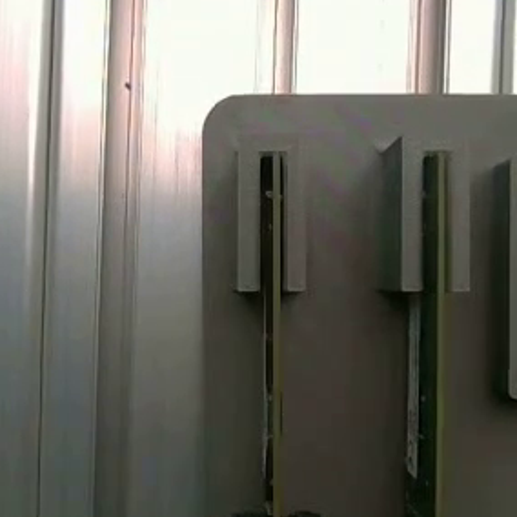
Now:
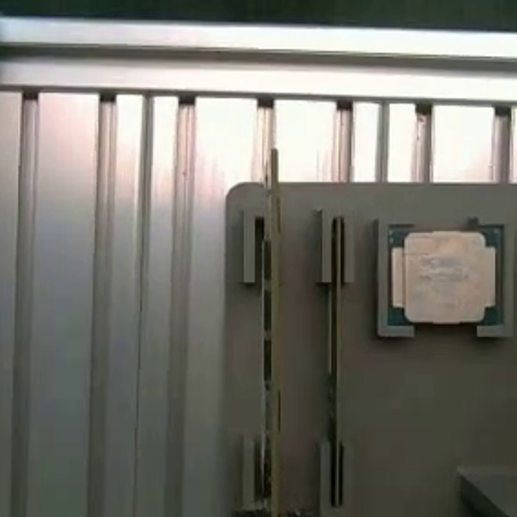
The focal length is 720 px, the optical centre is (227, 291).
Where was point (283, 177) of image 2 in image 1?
[313, 89]
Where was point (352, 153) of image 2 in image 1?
[445, 41]
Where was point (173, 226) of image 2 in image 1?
[104, 186]
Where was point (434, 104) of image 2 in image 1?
out of view
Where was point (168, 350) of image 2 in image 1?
[94, 420]
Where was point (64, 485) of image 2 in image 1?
out of view
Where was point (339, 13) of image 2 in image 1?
out of view
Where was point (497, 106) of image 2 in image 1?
out of view
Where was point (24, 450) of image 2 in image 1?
out of view
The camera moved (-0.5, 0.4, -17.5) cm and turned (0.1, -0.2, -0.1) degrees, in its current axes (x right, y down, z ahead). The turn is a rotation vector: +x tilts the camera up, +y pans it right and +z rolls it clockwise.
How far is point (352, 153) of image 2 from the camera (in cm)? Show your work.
Match in image 1: (445, 41)
Lens distortion: small
With the camera's turn undone = (445, 41) rotated by (-0.1, 0.2, 0.1) degrees = (448, 43)
Parallax in y = 43 - 153 = -110 px
Pixels from centre = 43 - 291 = -248 px
Depth = (focal length × move down - pixels from centre × move ahead) / parallax = (720 × 0.4 - (-248) × (-17.5)) / (-110) = (288 - 4340) / (-110) = -4052 / (-110) = 36.8 cm
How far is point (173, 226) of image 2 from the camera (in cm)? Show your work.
Match in image 1: (104, 186)
Lens distortion: small
With the camera's turn undone = (104, 186) rotated by (-0.1, 0.2, 0.1) degrees = (107, 187)
Parallax in x = 107 - 173 = -66 px
Pixels from centre = 107 - 227 = -120 px
Depth = (focal length × move right - pixels from centre × move ahead) / parallax = (720 × (-0.5) - (-120) × (-17.5)) / (-66) = (-360 - 2100) / (-66) = -2460 / (-66) = 37.3 cm
